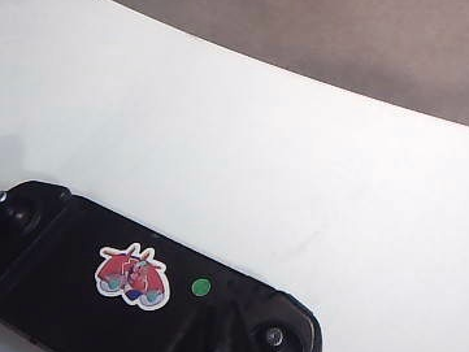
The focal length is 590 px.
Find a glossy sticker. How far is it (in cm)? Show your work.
Pixel: (129, 274)
Edges: (101, 262), (168, 286)
Size in the image = sqrt((168 - 101)^2 + (286 - 262)^2) = 71 px
True size ≈ 4.2 cm
Depth = focal length * true size / size in the image = 590 * 4.2 / 71 = 34.9 cm
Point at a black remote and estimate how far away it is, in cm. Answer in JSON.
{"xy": [169, 326], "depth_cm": 31.1}
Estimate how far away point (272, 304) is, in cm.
31.0
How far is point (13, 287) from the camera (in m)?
0.326
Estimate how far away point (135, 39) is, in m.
0.487
